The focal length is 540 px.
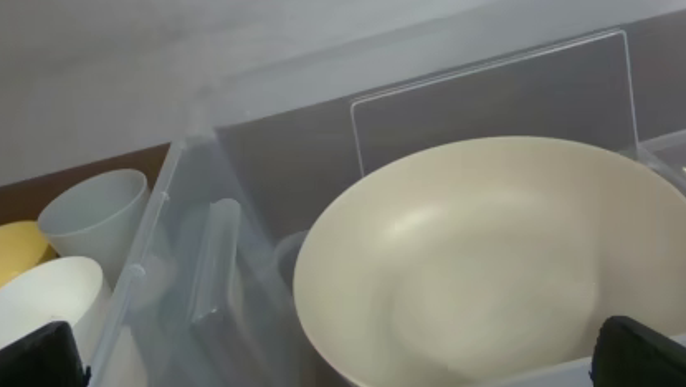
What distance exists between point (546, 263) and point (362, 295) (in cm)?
10.2

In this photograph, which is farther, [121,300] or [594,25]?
[594,25]

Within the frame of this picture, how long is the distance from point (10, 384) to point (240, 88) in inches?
11.16

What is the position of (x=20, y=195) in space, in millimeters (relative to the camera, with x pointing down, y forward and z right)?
(2, 622, -374)

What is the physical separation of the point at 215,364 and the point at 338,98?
0.617 ft

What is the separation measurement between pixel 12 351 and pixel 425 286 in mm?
242

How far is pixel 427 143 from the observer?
376 millimetres

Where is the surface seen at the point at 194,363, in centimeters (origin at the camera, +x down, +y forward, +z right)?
(6.8, 22.1, -6.0)

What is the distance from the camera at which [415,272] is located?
31.1 cm

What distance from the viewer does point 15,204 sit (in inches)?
23.88

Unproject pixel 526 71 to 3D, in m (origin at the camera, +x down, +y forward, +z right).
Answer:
(-0.082, 0.357, 0.124)

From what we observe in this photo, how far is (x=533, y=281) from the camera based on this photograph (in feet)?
0.946

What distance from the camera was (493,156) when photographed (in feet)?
1.103

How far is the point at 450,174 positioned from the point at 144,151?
423 millimetres

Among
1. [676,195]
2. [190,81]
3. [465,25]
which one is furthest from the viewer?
[190,81]

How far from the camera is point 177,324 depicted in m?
0.215

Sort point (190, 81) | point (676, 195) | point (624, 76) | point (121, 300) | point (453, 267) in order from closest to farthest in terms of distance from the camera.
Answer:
point (121, 300) → point (676, 195) → point (453, 267) → point (624, 76) → point (190, 81)

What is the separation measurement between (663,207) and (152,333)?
0.238 m

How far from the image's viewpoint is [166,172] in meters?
0.257

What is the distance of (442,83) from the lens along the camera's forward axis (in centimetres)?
35.5

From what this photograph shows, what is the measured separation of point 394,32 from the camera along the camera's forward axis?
336 mm

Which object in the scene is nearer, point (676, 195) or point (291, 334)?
point (676, 195)

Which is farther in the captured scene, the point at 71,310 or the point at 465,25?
the point at 465,25
